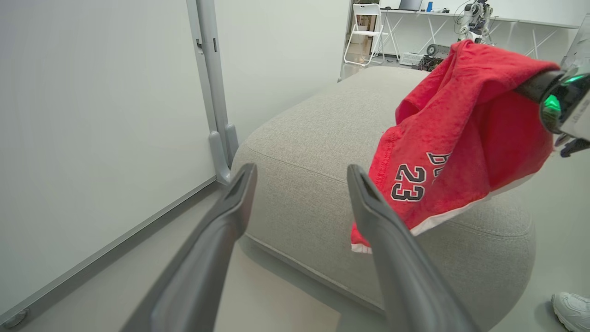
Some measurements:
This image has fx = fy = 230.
**ok so the surface at (x=214, y=24) and the surface at (x=345, y=143), which one is further away from the camera in this shot**
surface at (x=214, y=24)

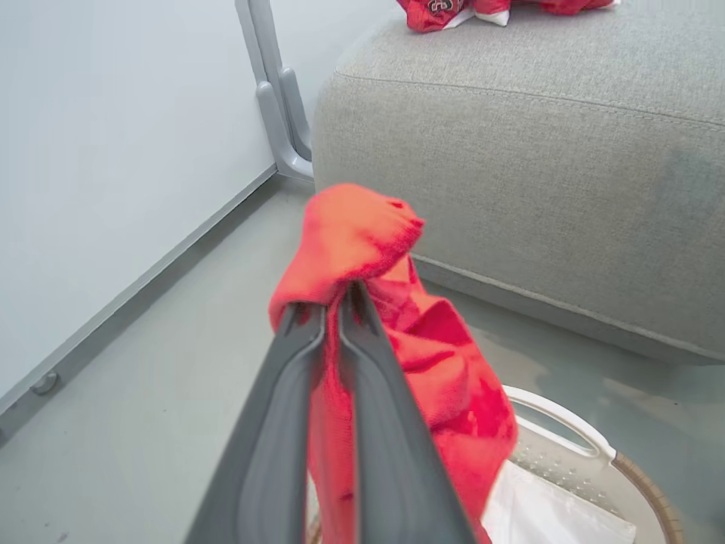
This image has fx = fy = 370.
**ok so the surface at (x=638, y=417) and the surface at (x=429, y=137), which one is further away from the camera in this shot**
surface at (x=638, y=417)

